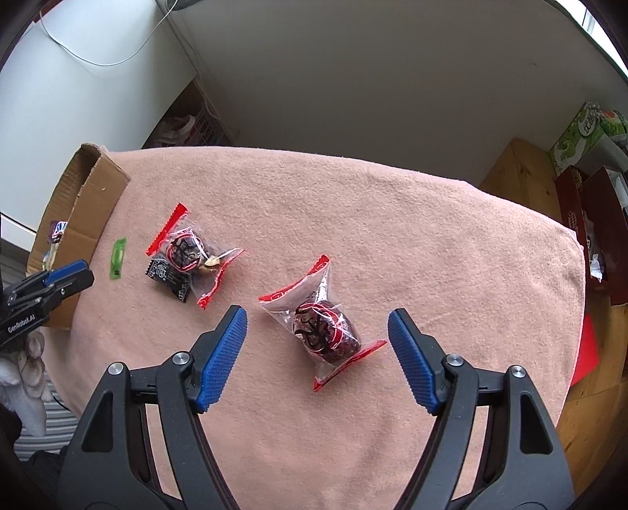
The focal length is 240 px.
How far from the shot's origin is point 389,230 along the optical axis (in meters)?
0.175

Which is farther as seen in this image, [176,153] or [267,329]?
[176,153]

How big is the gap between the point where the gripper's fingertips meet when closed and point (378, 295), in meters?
0.054

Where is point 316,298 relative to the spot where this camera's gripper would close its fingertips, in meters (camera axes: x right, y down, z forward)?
(-0.001, -0.006, 0.014)

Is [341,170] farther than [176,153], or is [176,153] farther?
[176,153]

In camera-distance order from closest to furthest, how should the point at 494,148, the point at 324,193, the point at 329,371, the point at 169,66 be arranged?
the point at 329,371 → the point at 324,193 → the point at 169,66 → the point at 494,148

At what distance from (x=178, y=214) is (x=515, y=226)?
295mm

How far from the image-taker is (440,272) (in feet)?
0.521

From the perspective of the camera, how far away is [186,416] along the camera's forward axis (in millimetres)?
47

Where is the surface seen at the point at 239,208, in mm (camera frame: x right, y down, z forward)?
(-66, -34, 200)

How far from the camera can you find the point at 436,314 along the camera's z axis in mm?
151

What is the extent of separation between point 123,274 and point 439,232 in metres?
0.310

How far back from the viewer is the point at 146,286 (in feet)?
0.634

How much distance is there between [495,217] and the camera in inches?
6.40

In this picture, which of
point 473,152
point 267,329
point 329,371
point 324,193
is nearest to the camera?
point 329,371

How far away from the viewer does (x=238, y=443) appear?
138mm

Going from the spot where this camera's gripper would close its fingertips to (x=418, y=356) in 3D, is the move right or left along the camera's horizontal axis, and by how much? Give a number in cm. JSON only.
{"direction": "right", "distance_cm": 3.6}

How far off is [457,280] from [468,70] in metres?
0.523

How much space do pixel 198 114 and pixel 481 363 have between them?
90.6 cm

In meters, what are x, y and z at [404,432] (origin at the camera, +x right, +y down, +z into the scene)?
(0.063, 0.130, 0.126)

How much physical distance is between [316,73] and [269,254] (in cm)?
55.5

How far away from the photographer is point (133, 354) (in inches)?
6.82

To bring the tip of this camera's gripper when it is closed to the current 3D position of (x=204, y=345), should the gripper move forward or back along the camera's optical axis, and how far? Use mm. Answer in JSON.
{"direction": "back", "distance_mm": 49}

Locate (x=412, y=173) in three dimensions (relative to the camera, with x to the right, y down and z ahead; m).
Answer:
(0.082, -0.062, 0.186)

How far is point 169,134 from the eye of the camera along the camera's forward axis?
2.071 ft

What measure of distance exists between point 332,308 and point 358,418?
8.6 cm

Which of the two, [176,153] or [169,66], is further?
[169,66]
